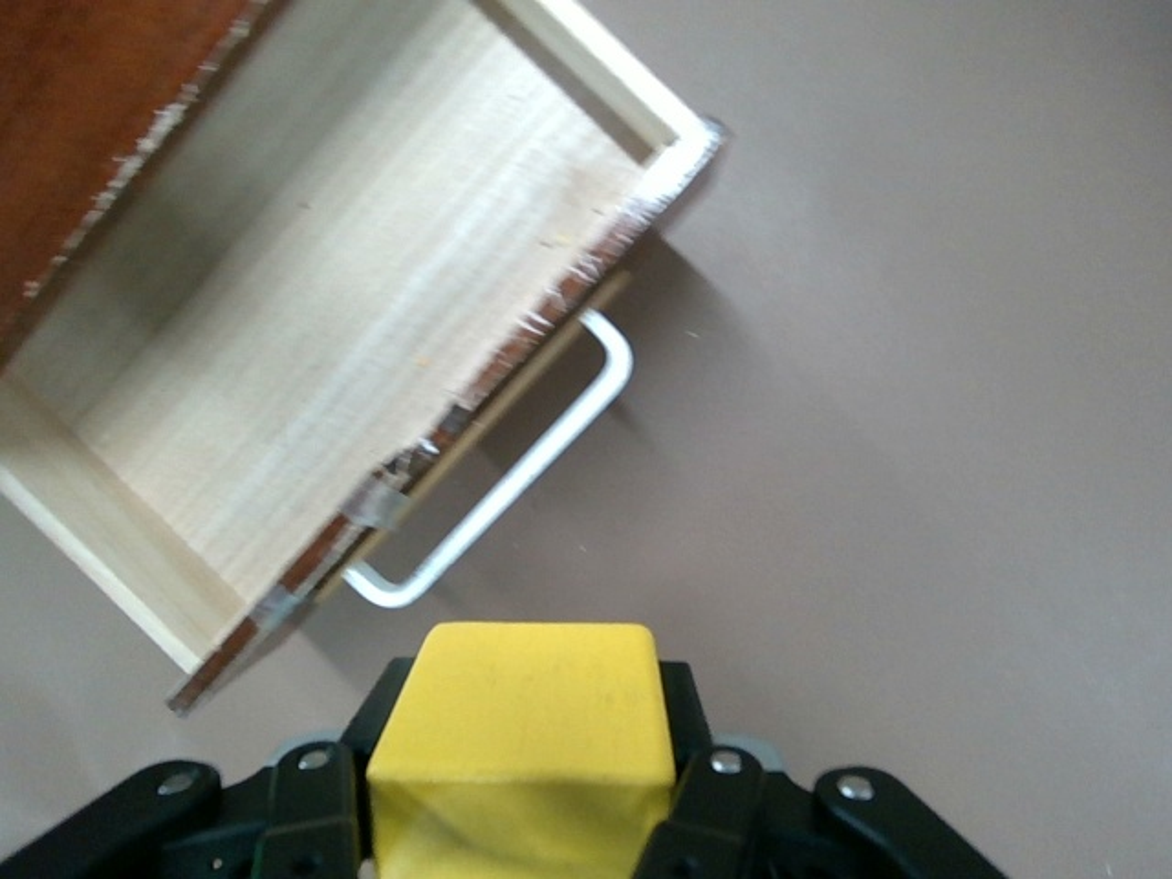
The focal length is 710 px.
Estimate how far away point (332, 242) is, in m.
0.343
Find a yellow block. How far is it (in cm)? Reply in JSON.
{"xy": [522, 759], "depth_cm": 11.7}
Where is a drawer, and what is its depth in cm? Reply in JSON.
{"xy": [409, 187], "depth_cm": 33.5}
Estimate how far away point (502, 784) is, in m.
0.114
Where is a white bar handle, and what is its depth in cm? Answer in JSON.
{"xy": [385, 594], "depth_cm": 35.0}
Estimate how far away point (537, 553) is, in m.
0.462
